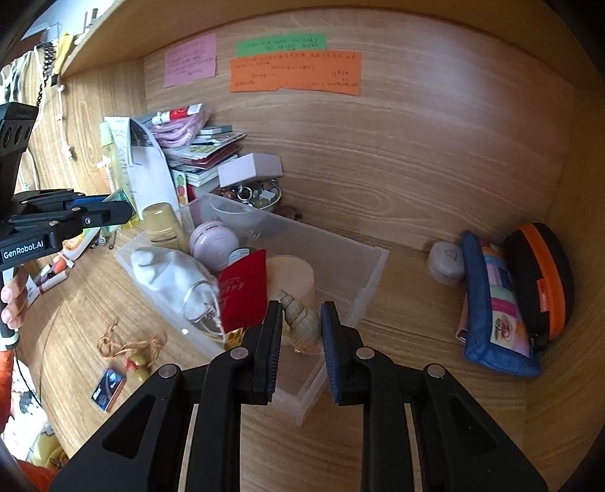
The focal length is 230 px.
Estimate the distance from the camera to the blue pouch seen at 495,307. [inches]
approximately 6.4 inches
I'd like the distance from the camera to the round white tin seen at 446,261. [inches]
approximately 10.4 inches
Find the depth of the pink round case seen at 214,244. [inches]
approximately 9.6 inches
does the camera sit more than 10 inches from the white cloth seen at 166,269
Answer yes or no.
no
